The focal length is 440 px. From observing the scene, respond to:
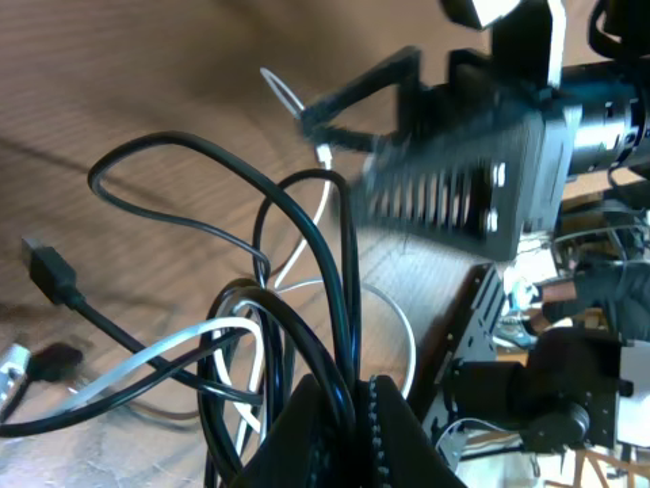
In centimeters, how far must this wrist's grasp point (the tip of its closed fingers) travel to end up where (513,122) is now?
11.2

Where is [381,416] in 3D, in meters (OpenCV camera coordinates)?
(0.010, 0.030, 0.075)

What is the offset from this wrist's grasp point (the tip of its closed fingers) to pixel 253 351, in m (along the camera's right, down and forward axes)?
(-0.050, 0.036, 0.195)

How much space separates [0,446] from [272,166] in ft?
0.737

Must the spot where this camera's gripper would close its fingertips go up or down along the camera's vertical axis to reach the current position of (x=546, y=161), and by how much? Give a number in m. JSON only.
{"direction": "up", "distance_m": 0.065}

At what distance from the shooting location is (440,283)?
19.42 inches

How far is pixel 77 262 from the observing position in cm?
22.4

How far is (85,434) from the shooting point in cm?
21.2

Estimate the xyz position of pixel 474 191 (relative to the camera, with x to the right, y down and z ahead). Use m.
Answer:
(0.057, -0.020, 0.165)

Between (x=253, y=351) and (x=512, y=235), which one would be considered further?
(x=253, y=351)

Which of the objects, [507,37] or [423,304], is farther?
[423,304]

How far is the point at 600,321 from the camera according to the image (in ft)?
5.386

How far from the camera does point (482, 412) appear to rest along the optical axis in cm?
37.6

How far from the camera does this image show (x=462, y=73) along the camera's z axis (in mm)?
197

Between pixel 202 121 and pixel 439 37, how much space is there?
470 mm

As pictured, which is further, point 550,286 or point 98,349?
point 550,286

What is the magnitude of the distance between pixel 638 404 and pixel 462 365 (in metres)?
0.148

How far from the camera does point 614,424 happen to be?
0.305 m

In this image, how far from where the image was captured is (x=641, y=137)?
0.657ft

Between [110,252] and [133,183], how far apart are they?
1.65 inches

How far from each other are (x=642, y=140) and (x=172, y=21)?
0.284 meters

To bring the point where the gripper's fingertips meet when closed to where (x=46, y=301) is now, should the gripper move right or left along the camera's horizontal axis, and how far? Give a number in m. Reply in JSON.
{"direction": "left", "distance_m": 0.134}

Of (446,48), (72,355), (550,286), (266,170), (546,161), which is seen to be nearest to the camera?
(546,161)

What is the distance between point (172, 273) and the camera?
259 mm

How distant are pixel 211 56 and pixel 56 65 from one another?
10.5cm

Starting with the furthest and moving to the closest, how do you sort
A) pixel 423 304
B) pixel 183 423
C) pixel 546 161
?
pixel 423 304
pixel 183 423
pixel 546 161

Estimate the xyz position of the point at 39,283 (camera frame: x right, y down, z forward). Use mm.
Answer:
(-126, 18, 201)
